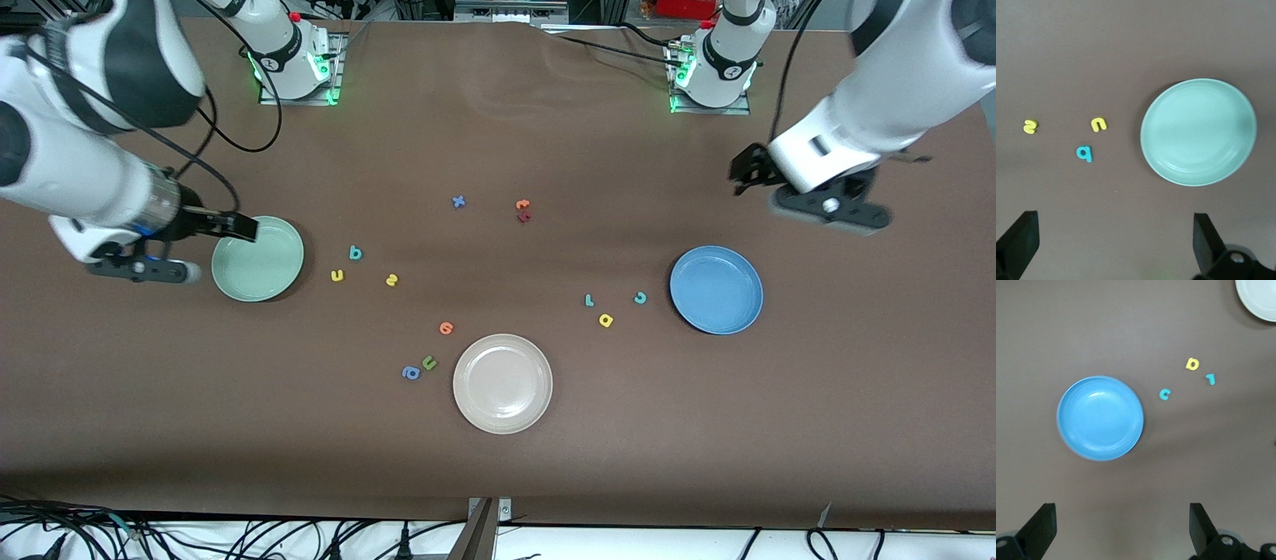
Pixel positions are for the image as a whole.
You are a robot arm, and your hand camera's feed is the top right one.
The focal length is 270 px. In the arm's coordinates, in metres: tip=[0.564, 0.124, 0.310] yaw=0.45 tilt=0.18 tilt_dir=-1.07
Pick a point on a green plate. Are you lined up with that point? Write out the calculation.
Green plate: at (1198, 131)
Where the gripper would land: (1126, 104)
Error right in the image ≈ 0.130 m
Error up in the image ≈ -0.051 m
Image right, in the arm's axes = (cos(yaw), sin(yaw)) = (cos(0.45), sin(0.45)) = (0.900, 0.435)
Image up, in the arm's axes = (-sin(yaw), cos(yaw)) = (-0.435, 0.900)
Move = error right * image right + error up * image up = 0.130 * (0.900, 0.435) + (-0.051) * (-0.435, 0.900) = (0.139, 0.011) m
Target = tip + move = (0.564, 0.124) + (0.139, 0.011) = (0.703, 0.135) m
Length of the move = sqrt(0.139^2 + 0.011^2) = 0.139 m
Lined up (within 0.02 m)? 0.139 >= 0.02, so no
